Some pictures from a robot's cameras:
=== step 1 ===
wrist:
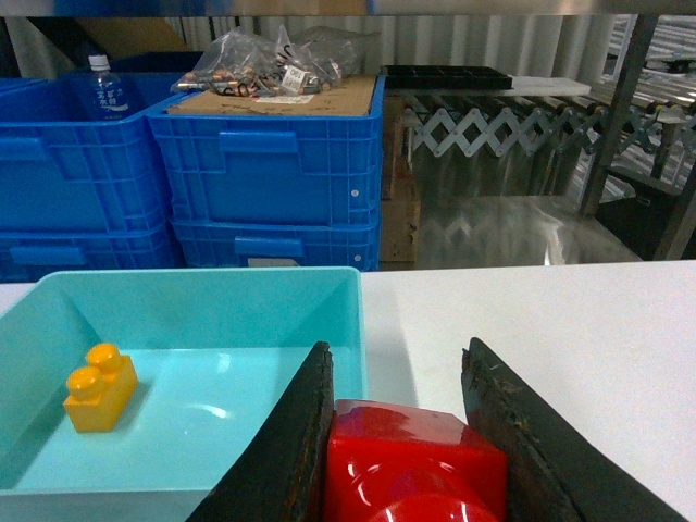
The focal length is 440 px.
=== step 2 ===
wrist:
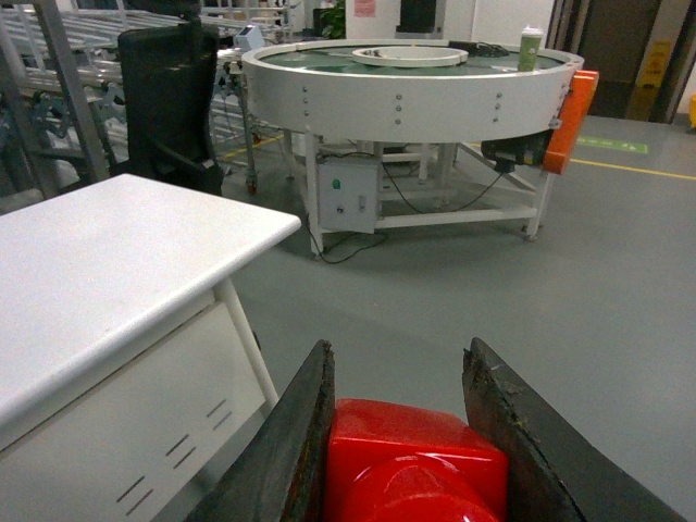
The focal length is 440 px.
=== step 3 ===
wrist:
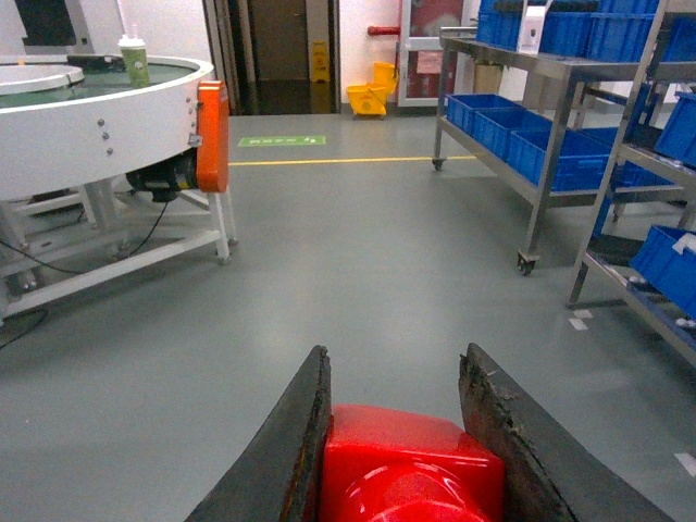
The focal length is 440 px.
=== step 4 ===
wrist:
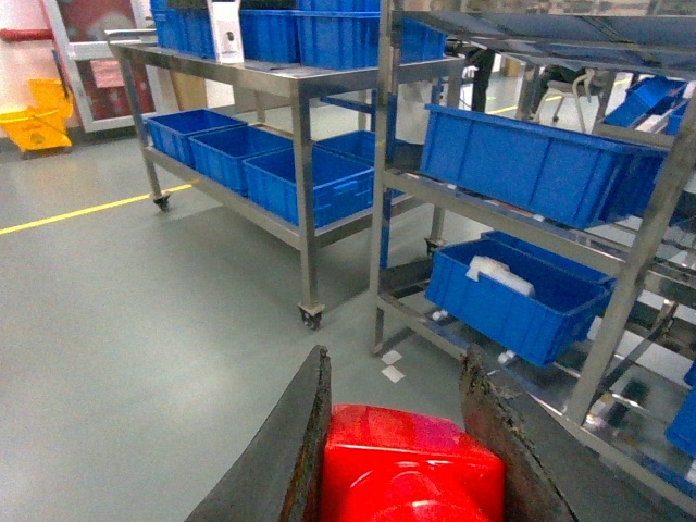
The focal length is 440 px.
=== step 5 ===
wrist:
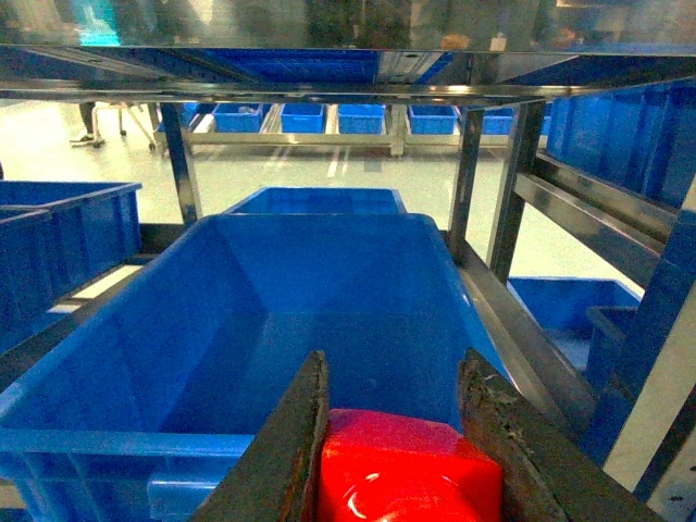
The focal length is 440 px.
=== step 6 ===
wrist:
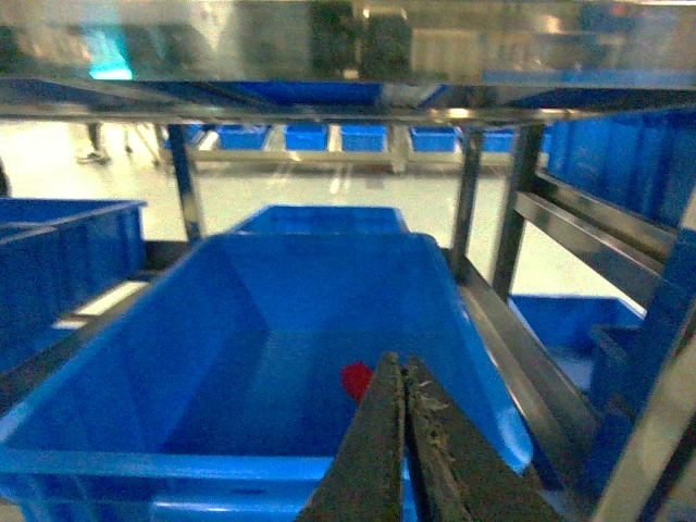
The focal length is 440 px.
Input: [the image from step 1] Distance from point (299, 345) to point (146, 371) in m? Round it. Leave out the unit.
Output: 0.16
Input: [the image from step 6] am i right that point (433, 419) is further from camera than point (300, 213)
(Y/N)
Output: N
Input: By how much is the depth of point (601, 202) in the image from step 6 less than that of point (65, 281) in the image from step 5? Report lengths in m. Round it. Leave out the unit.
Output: 0.13
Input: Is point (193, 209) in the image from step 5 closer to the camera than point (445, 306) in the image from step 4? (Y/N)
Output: Y
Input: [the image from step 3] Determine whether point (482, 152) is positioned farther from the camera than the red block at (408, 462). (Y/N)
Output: Y
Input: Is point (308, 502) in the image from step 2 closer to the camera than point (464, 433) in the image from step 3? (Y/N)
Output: Y
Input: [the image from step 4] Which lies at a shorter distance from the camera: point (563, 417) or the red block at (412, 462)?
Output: red block at (412, 462)
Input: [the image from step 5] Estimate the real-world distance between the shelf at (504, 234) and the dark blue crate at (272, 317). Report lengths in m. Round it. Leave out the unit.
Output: 0.60
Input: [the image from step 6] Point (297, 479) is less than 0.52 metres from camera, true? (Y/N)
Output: Y
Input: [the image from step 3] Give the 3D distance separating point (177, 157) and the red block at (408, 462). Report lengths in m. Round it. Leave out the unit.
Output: 1.86
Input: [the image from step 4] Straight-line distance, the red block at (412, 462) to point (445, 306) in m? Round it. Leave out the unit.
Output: 1.28
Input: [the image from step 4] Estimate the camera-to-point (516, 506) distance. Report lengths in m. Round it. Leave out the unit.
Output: 0.06
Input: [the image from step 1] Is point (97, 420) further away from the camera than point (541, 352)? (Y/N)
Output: N
